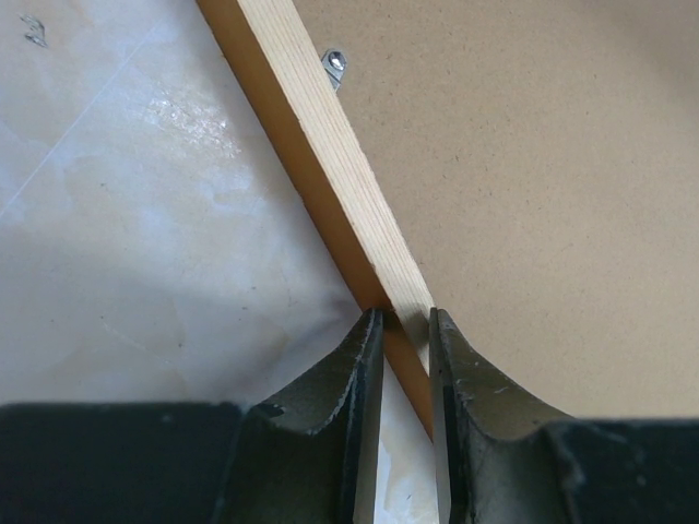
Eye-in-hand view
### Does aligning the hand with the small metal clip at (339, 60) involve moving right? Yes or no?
no

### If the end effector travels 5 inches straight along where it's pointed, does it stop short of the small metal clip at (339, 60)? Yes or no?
no

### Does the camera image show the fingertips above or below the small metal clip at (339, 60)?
below

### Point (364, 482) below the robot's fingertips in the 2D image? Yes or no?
yes

